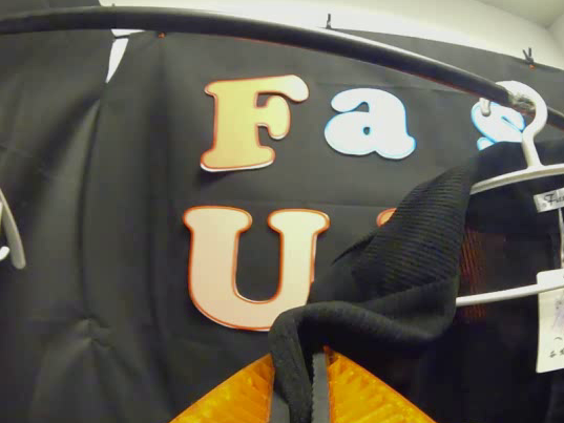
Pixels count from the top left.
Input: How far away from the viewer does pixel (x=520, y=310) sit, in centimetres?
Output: 19
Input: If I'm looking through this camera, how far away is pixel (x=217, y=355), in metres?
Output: 0.75
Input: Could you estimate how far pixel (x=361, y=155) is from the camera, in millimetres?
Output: 784
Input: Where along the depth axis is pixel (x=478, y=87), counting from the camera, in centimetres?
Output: 22
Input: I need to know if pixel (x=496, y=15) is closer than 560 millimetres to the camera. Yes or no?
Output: No.
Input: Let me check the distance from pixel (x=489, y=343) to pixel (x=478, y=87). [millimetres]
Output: 226
